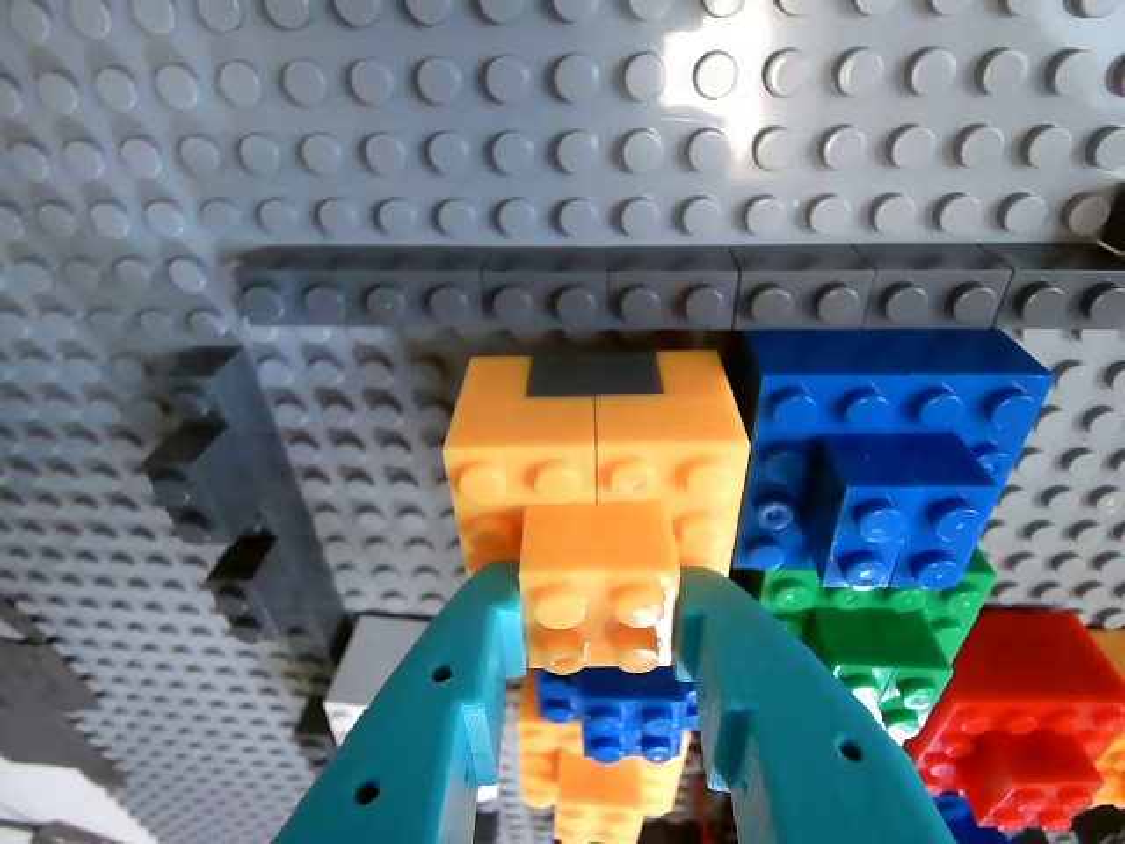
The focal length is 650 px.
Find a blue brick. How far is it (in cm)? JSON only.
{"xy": [635, 713], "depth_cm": 9.9}
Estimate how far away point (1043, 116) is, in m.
0.073
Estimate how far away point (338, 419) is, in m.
0.104
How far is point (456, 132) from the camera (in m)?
0.078
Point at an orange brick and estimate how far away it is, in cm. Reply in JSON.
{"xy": [600, 570], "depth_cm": 6.9}
